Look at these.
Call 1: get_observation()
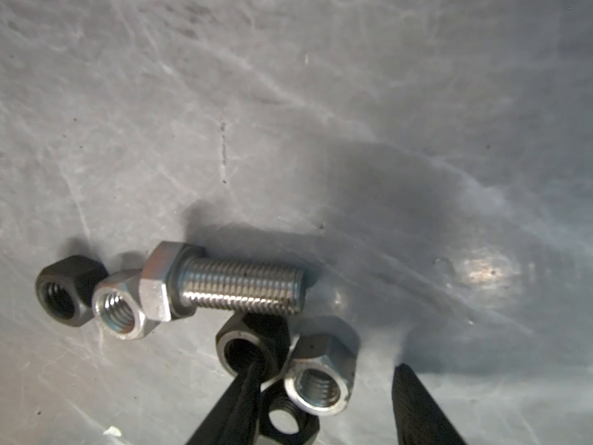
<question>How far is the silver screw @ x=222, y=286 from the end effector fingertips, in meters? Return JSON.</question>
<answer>{"estimate_m": 0.045}</answer>
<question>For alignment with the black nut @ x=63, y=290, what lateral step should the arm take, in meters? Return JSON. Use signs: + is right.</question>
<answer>{"right_m": -0.108}</answer>
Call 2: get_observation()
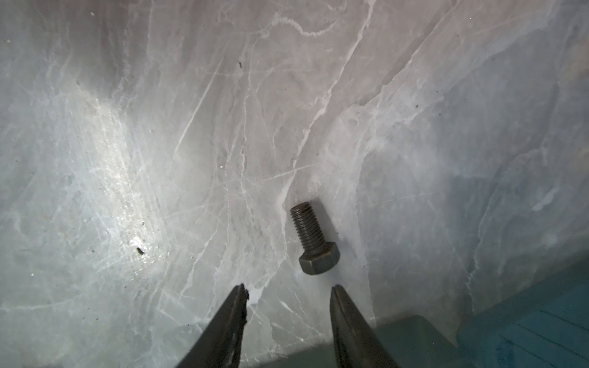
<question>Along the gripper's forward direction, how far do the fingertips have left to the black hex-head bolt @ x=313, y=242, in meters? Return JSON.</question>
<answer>{"estimate_m": 0.038}</answer>
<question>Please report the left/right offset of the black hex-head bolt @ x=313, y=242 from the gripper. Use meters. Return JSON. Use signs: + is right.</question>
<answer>{"right_m": 0.018}</answer>
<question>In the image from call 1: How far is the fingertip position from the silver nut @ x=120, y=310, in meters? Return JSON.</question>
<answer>{"estimate_m": 0.086}</answer>
